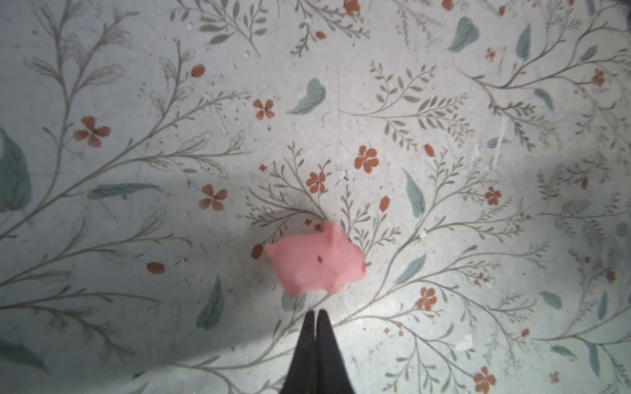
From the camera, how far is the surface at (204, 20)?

The surface at (204, 20) sits about 121mm away.

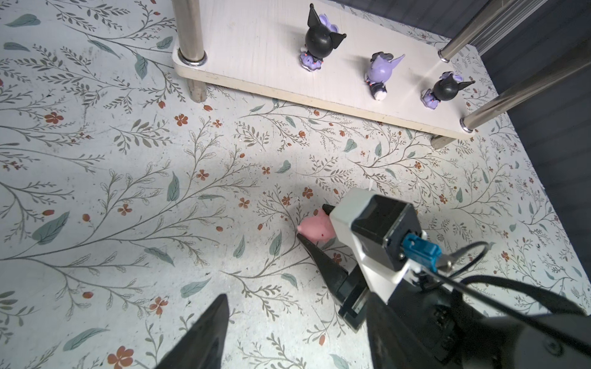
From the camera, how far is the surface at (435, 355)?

The surface at (435, 355) sits about 154mm away.

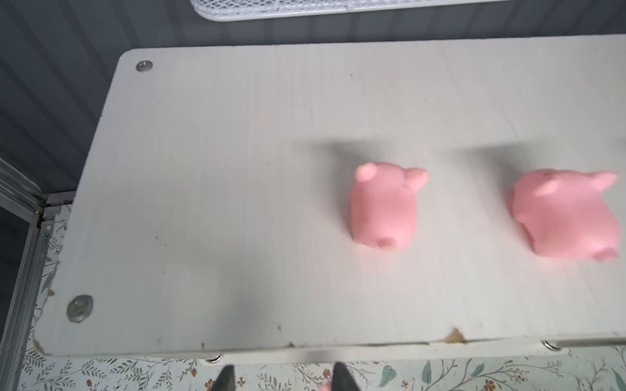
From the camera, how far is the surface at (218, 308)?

The surface at (218, 308) sits about 129mm away.

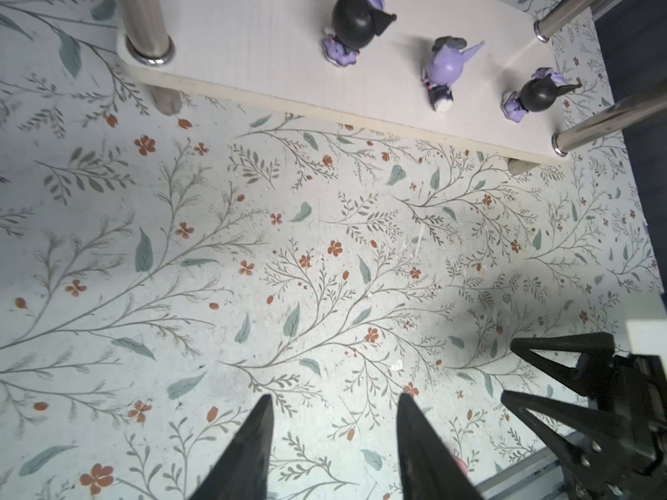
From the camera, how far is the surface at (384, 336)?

The surface at (384, 336) sits about 307mm away.

